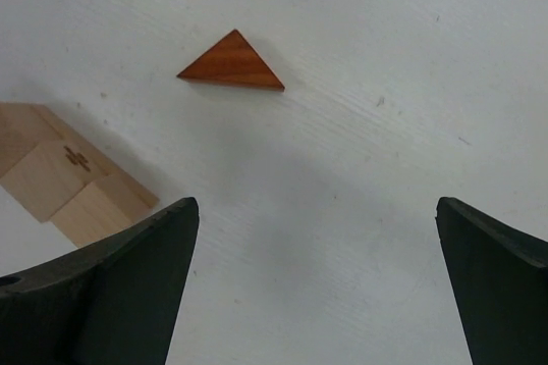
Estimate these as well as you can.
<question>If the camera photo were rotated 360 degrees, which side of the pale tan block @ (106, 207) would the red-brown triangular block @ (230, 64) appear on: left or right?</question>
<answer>Right</answer>
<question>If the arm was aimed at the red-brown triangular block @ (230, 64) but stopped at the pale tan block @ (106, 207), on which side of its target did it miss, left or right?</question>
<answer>Left</answer>
